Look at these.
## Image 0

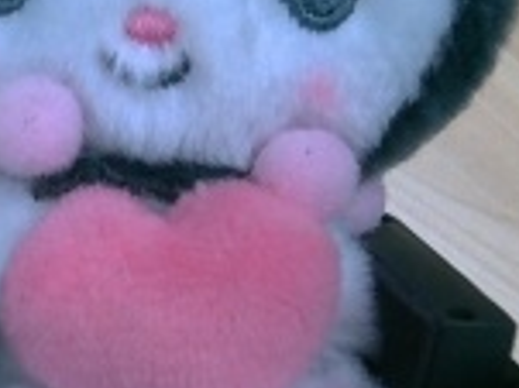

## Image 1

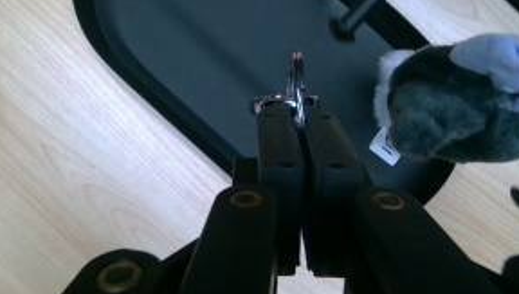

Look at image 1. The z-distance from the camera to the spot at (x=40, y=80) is 302mm.
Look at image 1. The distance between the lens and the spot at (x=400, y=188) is 285mm.
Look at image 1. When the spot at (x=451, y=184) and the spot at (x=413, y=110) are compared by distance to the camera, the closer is the spot at (x=413, y=110).
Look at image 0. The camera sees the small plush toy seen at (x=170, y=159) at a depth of 80mm.
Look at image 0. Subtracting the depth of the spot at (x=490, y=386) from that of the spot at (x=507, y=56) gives 263mm.
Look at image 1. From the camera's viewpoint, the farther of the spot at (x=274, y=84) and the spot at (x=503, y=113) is the spot at (x=274, y=84).
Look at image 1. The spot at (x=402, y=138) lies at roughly 135mm from the camera.
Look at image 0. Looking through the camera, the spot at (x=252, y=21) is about 77mm away.
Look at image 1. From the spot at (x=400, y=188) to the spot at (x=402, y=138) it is 163mm.
